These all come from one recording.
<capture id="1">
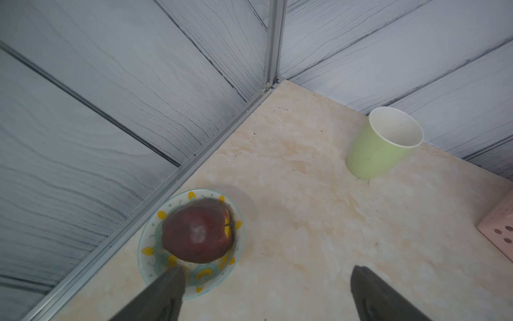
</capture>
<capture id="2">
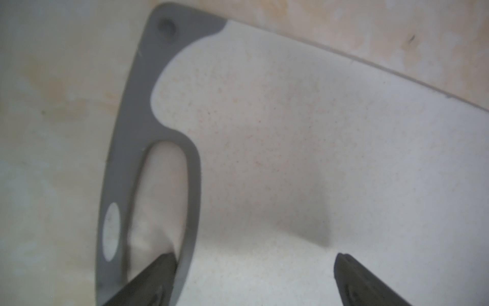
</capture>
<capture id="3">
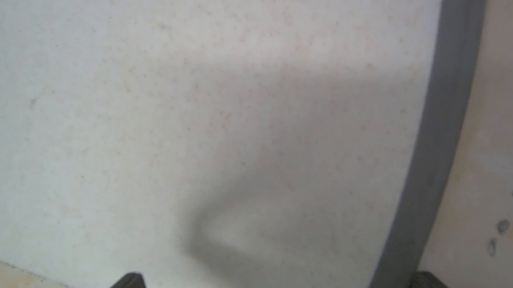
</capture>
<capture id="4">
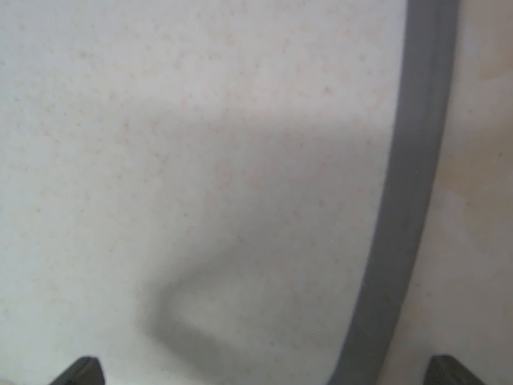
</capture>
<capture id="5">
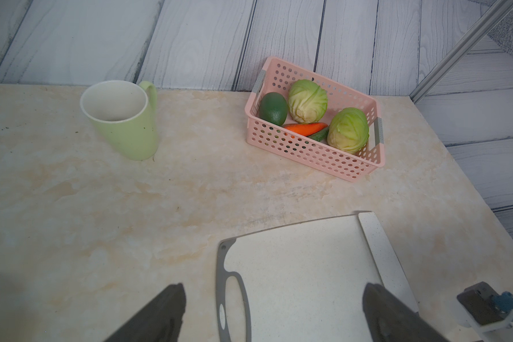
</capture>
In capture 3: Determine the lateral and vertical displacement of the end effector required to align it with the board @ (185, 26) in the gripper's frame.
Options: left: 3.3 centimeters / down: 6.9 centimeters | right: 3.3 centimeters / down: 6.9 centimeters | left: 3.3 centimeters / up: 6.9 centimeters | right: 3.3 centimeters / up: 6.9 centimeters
left: 3.3 centimeters / up: 6.9 centimeters
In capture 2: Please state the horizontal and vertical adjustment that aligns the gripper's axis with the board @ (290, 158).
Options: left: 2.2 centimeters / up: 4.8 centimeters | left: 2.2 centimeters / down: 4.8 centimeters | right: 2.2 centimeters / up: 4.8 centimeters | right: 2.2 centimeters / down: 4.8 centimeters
right: 2.2 centimeters / up: 4.8 centimeters
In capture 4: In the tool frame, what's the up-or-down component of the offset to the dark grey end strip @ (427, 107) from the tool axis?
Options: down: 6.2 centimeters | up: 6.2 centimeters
up: 6.2 centimeters
